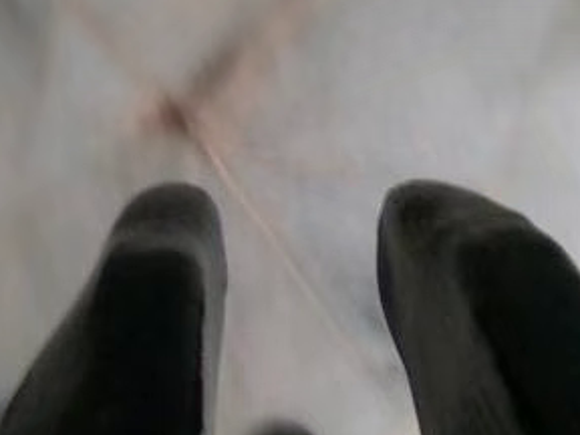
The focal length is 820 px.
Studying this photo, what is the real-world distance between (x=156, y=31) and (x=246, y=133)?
0.123m

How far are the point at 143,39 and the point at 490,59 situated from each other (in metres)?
0.290

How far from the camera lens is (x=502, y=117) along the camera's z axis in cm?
67.0

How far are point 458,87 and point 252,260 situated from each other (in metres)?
0.219

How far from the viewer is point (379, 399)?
2.084ft

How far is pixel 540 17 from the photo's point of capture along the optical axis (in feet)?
2.235

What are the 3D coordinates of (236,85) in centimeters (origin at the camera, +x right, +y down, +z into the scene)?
(-4.6, -11.1, 68.0)

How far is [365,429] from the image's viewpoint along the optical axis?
2.073ft

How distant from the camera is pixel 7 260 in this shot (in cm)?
66.8

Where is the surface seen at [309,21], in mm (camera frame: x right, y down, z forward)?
(15, -165, 687)

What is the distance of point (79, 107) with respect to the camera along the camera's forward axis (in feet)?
2.255

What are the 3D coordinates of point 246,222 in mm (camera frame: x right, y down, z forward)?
(-36, 4, 662)

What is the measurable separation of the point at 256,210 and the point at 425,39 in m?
0.199

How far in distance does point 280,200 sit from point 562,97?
23.9cm

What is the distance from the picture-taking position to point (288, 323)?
0.647 meters

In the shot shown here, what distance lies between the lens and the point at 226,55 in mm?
685

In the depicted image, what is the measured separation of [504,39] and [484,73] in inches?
1.31

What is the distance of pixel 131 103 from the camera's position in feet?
2.239
